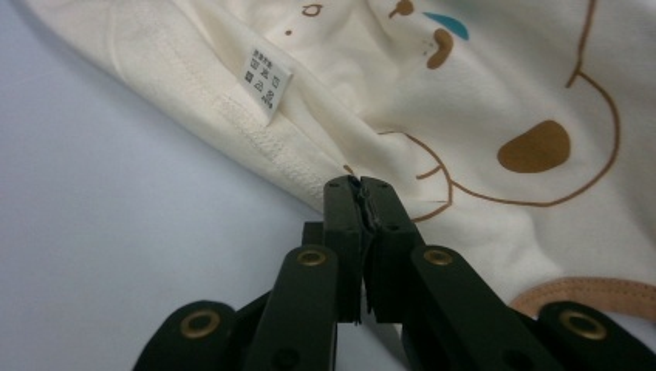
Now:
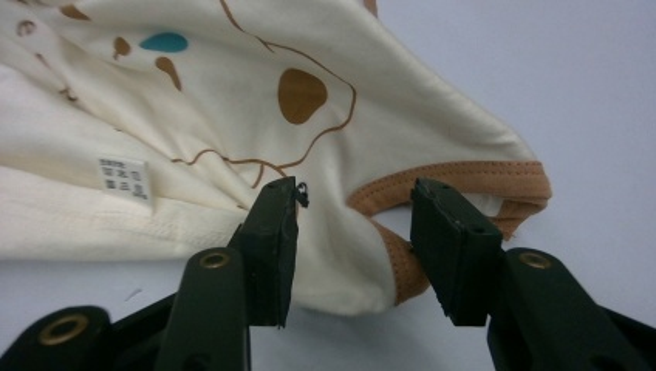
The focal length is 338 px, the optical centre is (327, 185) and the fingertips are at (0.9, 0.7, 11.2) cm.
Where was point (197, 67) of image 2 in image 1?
[468, 59]
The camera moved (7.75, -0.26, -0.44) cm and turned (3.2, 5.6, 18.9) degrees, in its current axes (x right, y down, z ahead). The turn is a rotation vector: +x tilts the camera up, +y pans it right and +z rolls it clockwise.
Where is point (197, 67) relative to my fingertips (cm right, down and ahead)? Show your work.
Same point in image 1: (468, 59)
Lens distortion: small
Corrected for the turn = (468, 59) rotated by (-3.2, -5.6, -18.9) degrees = (386, 52)
Disparity in x = 386 - 197 = 189 px
Pixels from centre = 386 - 327 = 59 px
Depth = (focal length * move right - pixels from centre * move ahead) / disparity = (338 * 7.75 - 59 * (-0.44)) / 189 = (2619.5 - (-25.96)) / 189 = 2645.46 / 189 = 14.0 cm
Right of the camera = (x - centre x) * depth / focal length = (197 - 327) * 14.0 / 338 = -5.4 cm
Down from the camera = (y - centre y) * depth / focal length = (67 - 185) * 14.0 / 338 = -4.9 cm
From the fingertips = (right, down, depth) - fingertips = (-5.4, -4.9, 14.0) - (0.9, 0.7, 11.2) = (-6.3, -5.6, 2.8) cm
Is that point where the fingertips would close? no
